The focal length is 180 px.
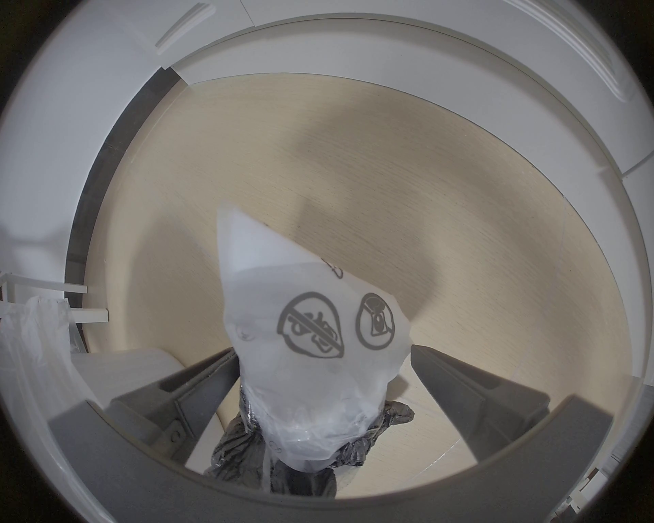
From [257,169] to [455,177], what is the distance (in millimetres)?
184

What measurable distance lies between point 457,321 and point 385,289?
62 mm

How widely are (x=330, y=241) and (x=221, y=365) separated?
10.6 centimetres

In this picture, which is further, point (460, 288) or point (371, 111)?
point (371, 111)

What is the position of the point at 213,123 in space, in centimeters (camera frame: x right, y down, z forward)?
(-16.7, -20.3, 18.8)

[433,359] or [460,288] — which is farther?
[460,288]

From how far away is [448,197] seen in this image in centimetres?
12.1

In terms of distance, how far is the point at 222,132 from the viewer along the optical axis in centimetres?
17.9

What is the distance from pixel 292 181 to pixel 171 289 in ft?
0.61

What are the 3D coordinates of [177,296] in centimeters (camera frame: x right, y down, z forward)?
(-17.1, 3.9, 16.2)

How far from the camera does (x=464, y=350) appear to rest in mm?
105

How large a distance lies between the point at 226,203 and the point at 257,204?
39mm

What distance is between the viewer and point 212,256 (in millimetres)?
156

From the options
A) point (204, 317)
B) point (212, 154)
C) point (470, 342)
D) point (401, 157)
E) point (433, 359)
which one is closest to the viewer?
point (433, 359)

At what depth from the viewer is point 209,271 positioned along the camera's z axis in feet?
0.51

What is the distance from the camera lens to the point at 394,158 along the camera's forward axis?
13.2cm

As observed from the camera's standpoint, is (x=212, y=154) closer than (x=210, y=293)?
No

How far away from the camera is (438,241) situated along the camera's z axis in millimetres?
119

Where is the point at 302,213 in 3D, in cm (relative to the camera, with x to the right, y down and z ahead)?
(-2.0, -4.0, 14.2)

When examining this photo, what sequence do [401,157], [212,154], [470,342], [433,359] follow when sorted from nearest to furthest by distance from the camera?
[433,359], [470,342], [401,157], [212,154]

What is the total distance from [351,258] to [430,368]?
87 millimetres

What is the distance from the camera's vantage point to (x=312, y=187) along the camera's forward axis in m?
0.14

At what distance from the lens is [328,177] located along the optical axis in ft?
0.46
